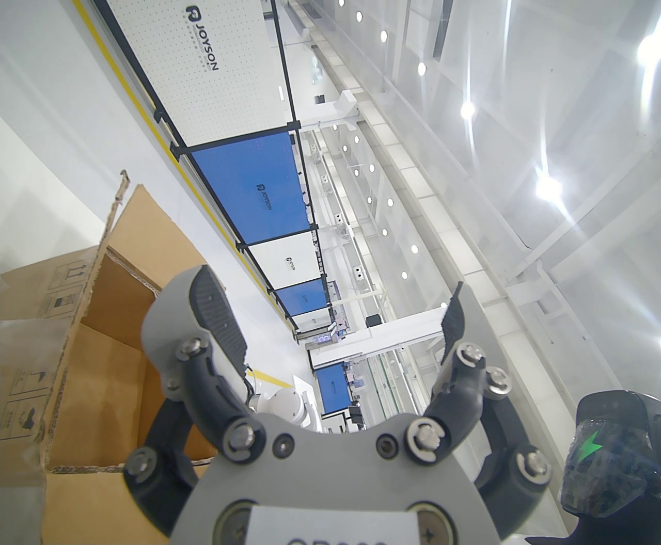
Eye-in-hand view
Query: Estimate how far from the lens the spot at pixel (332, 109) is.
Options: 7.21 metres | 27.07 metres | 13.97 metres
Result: 7.21 metres
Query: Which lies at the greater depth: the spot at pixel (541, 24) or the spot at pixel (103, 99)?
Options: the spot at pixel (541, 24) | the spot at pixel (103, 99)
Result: the spot at pixel (541, 24)
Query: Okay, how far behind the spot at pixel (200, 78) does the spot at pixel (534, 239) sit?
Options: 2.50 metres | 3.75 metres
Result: 2.50 metres
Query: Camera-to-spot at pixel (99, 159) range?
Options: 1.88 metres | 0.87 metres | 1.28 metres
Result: 1.28 metres
